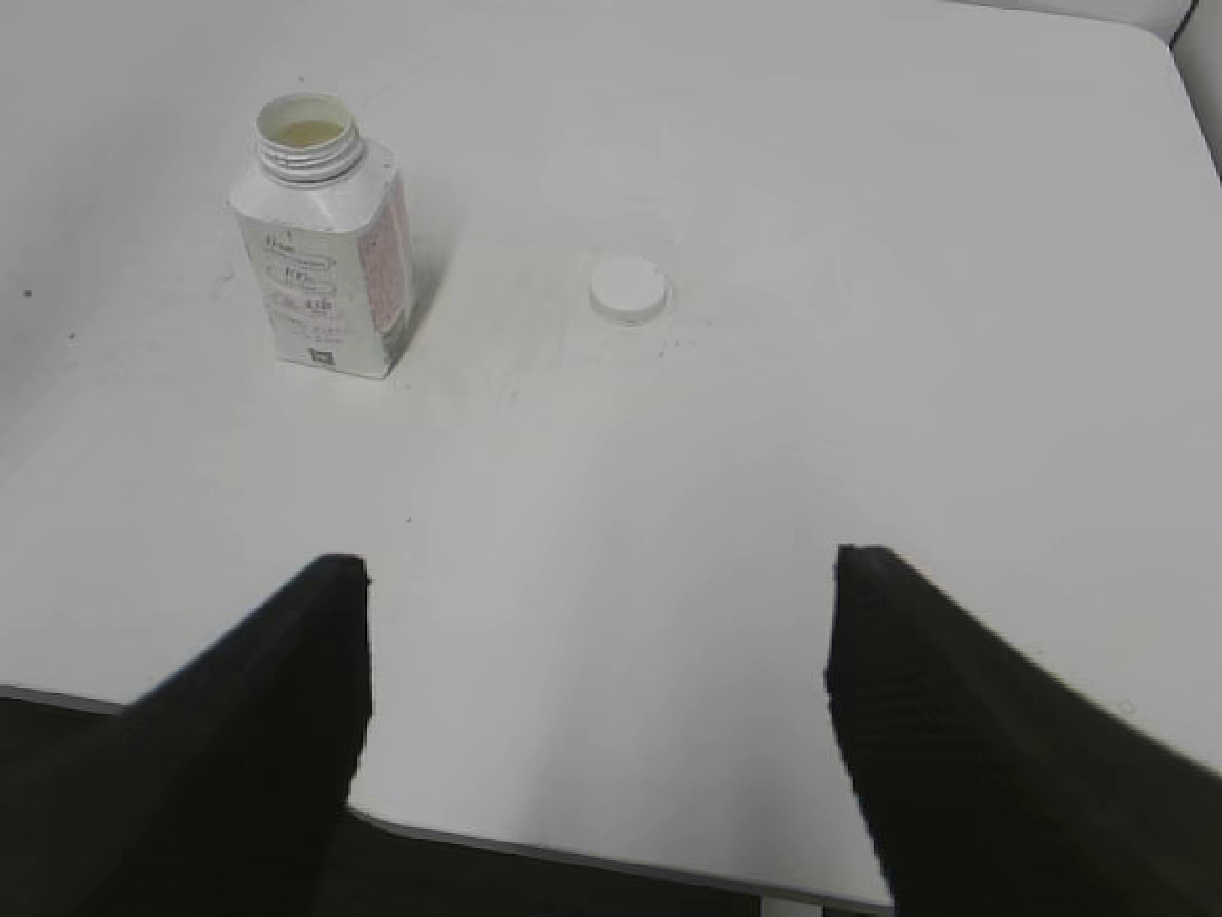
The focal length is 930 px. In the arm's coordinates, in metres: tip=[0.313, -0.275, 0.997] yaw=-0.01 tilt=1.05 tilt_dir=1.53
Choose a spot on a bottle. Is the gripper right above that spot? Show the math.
Bottle: at (319, 211)
Spot straight below the gripper: (561, 912)
Error right in the image ≈ -0.096 m
Error up in the image ≈ 0.228 m
Image right, in the arm's axes = (cos(yaw), sin(yaw)) = (cos(-0.01), sin(-0.01)) = (1.000, -0.010)
Image up, in the arm's axes = (-sin(yaw), cos(yaw)) = (0.010, 1.000)
Move = error right × image right + error up × image up = -0.096 × (1.000, -0.010) + 0.228 × (0.010, 1.000) = (-0.094, 0.229) m
New position = tip + move = (0.313, -0.275) + (-0.094, 0.229) = (0.219, -0.046) m
Length of the move = √((-0.094)² + 0.229²) = 0.248 m
Lined up (within 0.02 m)? 0.248 ≥ 0.02, so no
